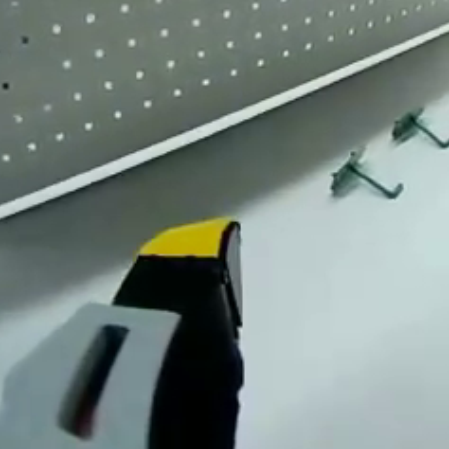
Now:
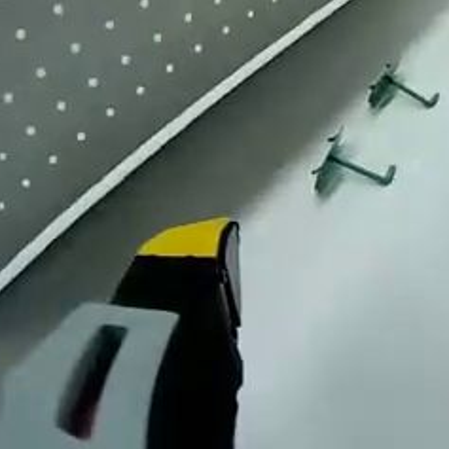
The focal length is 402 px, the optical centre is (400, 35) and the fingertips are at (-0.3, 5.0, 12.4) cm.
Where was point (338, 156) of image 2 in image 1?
[356, 168]
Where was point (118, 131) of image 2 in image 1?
[150, 121]
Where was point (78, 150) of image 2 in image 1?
[112, 125]
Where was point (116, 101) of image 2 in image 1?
[154, 96]
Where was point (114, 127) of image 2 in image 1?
[147, 117]
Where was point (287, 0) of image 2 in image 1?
[319, 51]
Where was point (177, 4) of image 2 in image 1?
[222, 31]
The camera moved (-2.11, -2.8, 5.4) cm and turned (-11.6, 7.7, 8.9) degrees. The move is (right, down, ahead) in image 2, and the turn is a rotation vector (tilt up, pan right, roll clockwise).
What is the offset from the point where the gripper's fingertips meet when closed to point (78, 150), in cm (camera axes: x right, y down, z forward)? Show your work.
In image 1: (112, 125)
Lens distortion: too large to triangulate
Estimated depth ≈ 18.1 cm
Right of the camera ≈ -19.9 cm
Down from the camera ≈ 7.1 cm
From the fingertips = (right, down, depth) - fingertips = (-19.9, 7.1, 18.1) - (-0.3, 5.0, 12.4) = (-19.6, 2.1, 5.7) cm
Would closing now pinch that exact spot? no
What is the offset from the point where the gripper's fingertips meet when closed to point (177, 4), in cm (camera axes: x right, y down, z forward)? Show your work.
In image 1: (222, 31)
Lens distortion: too large to triangulate
Estimated depth ≈ 22.6 cm
Right of the camera ≈ -14.2 cm
Down from the camera ≈ -2.0 cm
From the fingertips = (right, down, depth) - fingertips = (-14.2, -2.0, 22.6) - (-0.3, 5.0, 12.4) = (-13.9, -7.0, 10.2) cm
Would closing now pinch that exact spot? no
